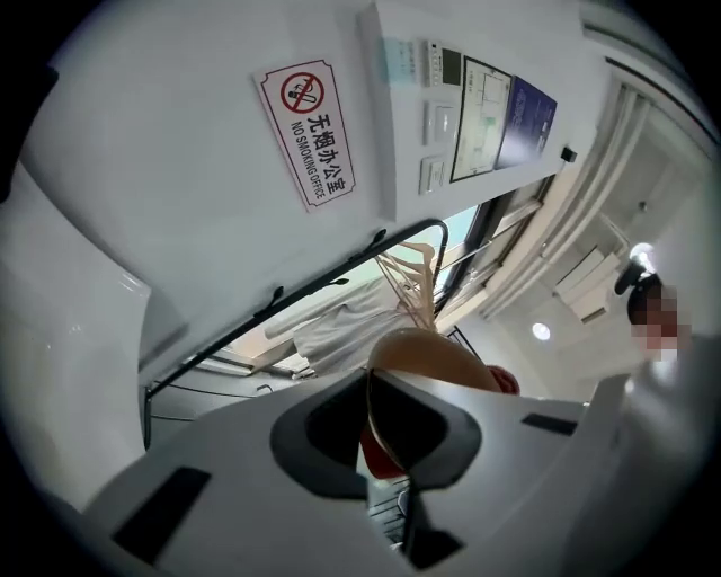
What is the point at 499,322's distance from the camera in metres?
4.56

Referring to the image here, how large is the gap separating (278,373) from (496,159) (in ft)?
7.88

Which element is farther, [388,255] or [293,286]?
[388,255]

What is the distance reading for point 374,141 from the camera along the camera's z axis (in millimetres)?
268

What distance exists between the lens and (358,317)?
77.3 centimetres

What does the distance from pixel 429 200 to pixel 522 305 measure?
540.6 cm

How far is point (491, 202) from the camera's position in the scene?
3.816ft

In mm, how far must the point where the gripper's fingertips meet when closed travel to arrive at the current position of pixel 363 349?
602

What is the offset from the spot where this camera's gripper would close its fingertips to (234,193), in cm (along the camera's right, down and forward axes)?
(-22.5, -21.0, 11.0)

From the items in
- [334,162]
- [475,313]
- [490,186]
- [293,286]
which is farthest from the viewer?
[475,313]

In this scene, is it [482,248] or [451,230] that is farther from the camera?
[482,248]

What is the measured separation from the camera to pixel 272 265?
353mm

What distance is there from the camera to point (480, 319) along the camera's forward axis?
187.62 inches

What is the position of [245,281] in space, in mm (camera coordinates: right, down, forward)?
(-277, -14, 343)

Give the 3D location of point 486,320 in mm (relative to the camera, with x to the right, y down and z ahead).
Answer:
(3869, 1078, 4713)

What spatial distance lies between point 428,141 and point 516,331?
20.212 ft

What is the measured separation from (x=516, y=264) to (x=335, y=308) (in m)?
4.07

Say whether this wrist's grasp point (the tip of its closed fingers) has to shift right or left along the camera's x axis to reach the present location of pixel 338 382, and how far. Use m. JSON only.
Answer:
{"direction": "left", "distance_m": 0.023}

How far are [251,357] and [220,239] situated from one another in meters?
1.45

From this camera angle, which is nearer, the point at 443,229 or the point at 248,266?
the point at 248,266

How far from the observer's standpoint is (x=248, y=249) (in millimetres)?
303

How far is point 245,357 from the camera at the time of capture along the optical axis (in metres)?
1.20

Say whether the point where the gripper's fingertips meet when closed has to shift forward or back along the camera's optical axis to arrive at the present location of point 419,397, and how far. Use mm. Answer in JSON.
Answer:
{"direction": "back", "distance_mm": 41}

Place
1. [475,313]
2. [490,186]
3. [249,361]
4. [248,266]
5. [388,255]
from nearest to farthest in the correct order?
[248,266]
[490,186]
[388,255]
[249,361]
[475,313]

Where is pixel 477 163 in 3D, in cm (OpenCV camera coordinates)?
(31.2, -34.5, 36.0)

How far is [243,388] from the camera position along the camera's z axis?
3.669 ft

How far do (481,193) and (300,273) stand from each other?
25.50 inches
